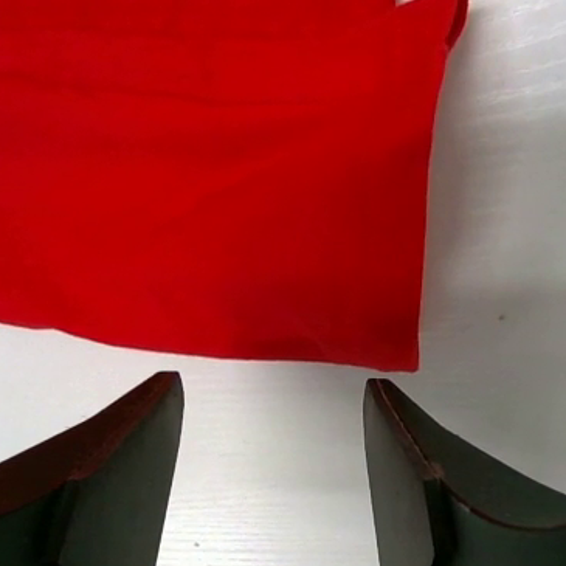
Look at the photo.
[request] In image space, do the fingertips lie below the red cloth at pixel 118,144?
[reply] Yes.
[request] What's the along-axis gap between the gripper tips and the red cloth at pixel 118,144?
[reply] Still 7.3 cm.
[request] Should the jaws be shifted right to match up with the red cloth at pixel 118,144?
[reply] no
